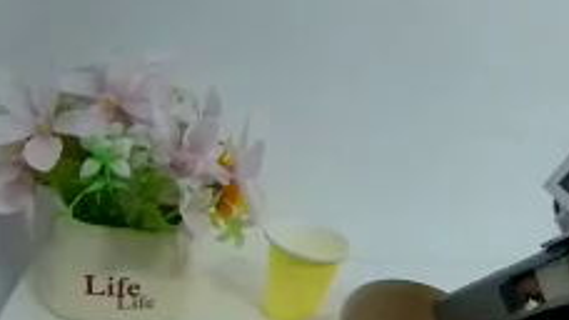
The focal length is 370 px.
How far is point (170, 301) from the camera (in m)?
0.271
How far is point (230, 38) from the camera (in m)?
0.329
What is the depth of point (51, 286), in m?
0.243
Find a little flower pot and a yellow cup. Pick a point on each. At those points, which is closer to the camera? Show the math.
Little flower pot: pixel (103, 276), depth ≈ 24.1 cm
Yellow cup: pixel (298, 281), depth ≈ 29.3 cm
Compare the depths: 24.1 < 29.3
Answer: little flower pot
